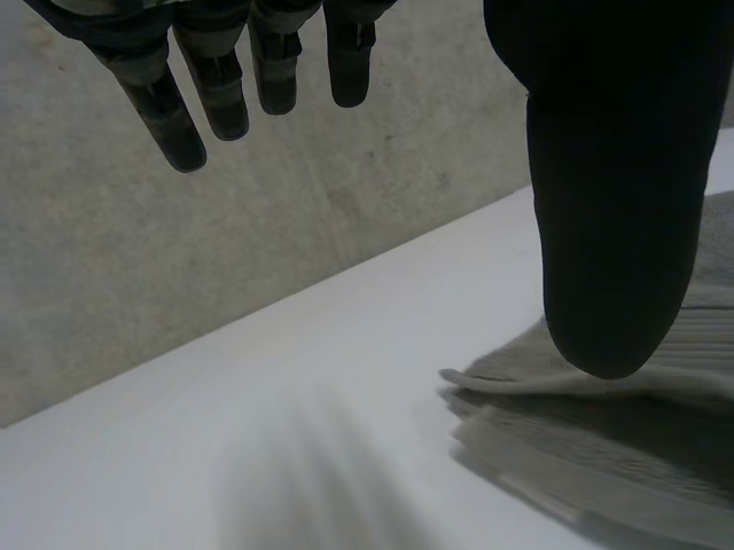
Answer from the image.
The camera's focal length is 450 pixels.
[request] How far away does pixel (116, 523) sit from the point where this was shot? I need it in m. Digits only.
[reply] 0.356
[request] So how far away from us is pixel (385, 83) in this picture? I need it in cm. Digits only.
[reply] 68.9
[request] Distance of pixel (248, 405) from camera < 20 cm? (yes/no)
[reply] no
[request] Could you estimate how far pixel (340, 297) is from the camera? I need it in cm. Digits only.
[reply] 61.5
